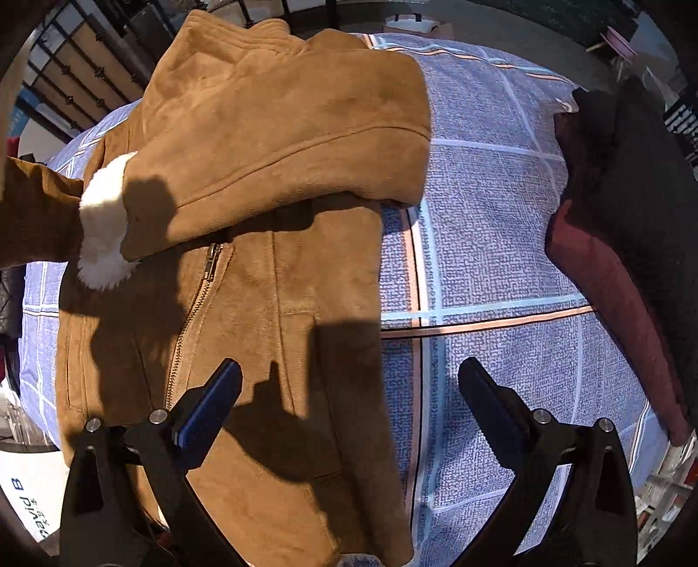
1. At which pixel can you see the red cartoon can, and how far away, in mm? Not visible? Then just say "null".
null
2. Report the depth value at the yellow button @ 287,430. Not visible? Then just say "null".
null
3. Measure the surface at 292,226 to the surface at 494,476, straight line.
258 millimetres
4. Where in the image do you see the checked blue bedspread, and how far from the camera (in mm)? Not visible? Then just say "null".
502,244, 189 millimetres
5. Point to a tan suede jacket, then give the depth in mm. Not visible? Then just say "null".
261,270, 181 millimetres
